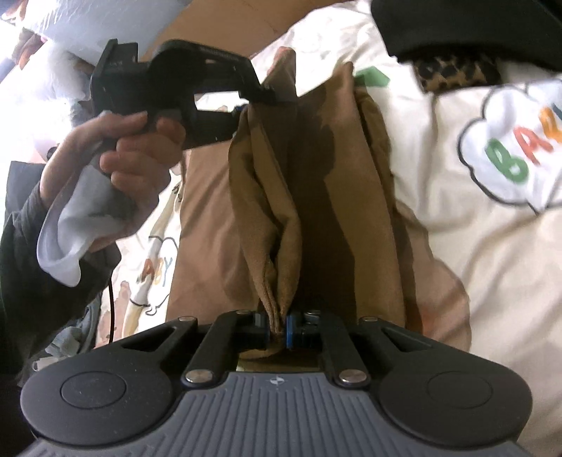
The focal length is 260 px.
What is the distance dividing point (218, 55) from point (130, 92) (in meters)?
0.076

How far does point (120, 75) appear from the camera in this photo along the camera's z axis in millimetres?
146

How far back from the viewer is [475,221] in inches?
6.03

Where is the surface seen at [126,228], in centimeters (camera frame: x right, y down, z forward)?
(-11.5, -0.8, 17.5)

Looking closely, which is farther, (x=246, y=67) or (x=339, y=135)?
(x=339, y=135)

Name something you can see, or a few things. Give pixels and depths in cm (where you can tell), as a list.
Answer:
- white cloth (70,231): 13.9 cm
- duvet (492,264): 13.6 cm
- brown garment (316,183)

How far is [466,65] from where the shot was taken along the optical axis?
0.526ft

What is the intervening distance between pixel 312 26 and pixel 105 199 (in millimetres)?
473

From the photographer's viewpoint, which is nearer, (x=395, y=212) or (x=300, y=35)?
(x=395, y=212)

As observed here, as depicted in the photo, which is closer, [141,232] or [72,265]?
[72,265]

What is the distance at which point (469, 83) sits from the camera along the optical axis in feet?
0.548

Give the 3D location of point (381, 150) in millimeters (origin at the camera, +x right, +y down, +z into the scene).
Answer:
(94, -80, 214)

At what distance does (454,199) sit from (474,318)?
91 millimetres

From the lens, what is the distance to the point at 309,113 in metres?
0.265

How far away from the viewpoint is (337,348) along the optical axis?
0.240 ft

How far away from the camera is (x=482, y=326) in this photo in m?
0.126

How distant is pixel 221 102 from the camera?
500mm

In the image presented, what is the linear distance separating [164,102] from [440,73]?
10.25 inches
